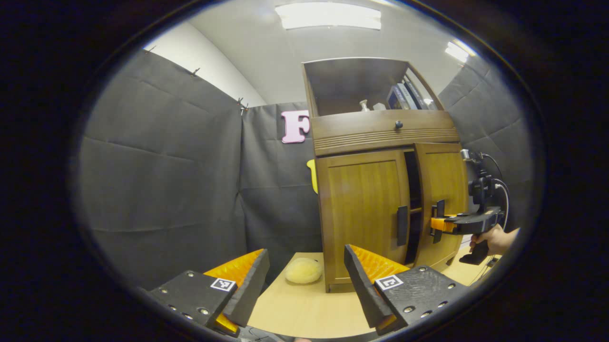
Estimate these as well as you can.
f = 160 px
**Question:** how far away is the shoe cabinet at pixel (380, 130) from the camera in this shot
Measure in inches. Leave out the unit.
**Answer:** 18.6

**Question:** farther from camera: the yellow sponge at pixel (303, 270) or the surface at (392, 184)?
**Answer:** yellow sponge at pixel (303, 270)

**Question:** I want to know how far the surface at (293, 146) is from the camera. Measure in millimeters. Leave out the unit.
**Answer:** 1257

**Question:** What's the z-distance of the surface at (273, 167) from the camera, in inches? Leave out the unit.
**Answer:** 48.5

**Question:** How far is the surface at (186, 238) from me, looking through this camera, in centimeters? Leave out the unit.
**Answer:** 64.0

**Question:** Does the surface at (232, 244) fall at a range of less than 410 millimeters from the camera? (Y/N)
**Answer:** N

